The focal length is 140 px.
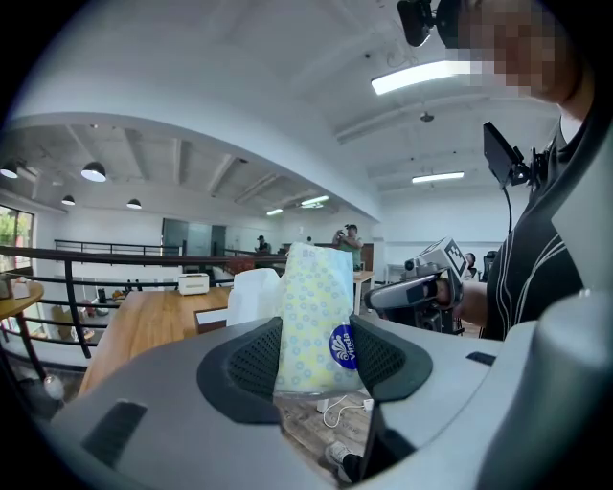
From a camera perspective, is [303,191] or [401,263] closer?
[401,263]

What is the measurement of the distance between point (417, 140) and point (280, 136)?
110.51 inches

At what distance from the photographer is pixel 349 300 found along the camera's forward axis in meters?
0.10

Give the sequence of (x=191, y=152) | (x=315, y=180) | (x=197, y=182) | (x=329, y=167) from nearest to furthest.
(x=315, y=180) → (x=329, y=167) → (x=191, y=152) → (x=197, y=182)

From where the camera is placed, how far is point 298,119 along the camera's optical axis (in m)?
1.89

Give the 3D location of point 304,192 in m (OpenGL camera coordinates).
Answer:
(-0.260, 1.927, -5.050)

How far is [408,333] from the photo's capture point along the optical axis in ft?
0.20

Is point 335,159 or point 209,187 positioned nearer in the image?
point 335,159

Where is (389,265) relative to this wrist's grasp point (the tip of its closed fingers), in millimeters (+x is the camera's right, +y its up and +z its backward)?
(2476, -572, -4168)

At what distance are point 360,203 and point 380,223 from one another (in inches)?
63.29

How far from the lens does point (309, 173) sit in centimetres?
207.7

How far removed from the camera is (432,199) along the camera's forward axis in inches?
139.22

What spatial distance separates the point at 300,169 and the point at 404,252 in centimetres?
391.4

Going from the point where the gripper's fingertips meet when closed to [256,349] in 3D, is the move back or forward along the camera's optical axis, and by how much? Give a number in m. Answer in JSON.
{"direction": "back", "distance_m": 0.046}

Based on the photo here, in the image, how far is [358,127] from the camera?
2.24 m

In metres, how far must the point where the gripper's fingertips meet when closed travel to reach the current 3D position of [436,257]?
0.21

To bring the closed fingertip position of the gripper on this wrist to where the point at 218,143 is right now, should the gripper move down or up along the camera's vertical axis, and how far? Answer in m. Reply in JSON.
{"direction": "up", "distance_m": 1.123}

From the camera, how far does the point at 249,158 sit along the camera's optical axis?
4.897ft

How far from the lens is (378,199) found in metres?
4.32

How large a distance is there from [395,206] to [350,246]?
2.73 m

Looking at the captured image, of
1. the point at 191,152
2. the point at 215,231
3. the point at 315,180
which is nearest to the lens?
the point at 315,180

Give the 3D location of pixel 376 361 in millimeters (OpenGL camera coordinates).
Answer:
(36, -64, -64)

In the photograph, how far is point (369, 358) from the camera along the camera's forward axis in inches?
2.75

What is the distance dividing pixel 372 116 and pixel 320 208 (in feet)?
12.96

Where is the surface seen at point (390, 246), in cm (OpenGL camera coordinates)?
(252.8, -1.4, -431.4)

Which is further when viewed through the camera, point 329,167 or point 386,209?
point 386,209

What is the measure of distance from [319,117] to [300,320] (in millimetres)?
3252
